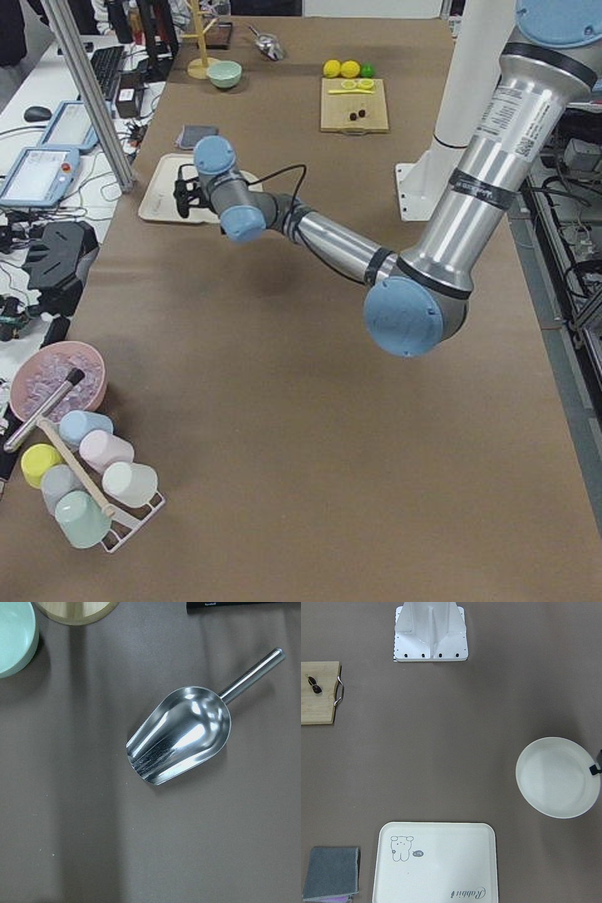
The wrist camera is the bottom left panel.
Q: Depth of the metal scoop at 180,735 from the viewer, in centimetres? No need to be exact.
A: roughly 39 centimetres
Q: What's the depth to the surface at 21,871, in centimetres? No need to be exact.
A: roughly 40 centimetres
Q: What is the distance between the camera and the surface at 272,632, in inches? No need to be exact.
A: roughly 17 inches
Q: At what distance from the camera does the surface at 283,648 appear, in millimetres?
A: roughly 418 millimetres
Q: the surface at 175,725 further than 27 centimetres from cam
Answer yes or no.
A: yes
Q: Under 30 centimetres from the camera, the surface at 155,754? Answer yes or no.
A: no
